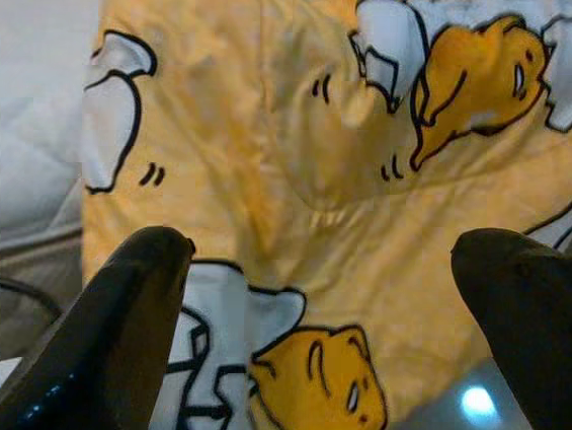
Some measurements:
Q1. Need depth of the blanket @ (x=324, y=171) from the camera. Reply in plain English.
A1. The blanket @ (x=324, y=171) sits about 357 mm away.

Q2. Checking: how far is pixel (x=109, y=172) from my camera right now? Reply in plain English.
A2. Pixel (x=109, y=172) sits about 317 mm away.

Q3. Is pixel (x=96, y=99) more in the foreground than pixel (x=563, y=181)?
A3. Yes

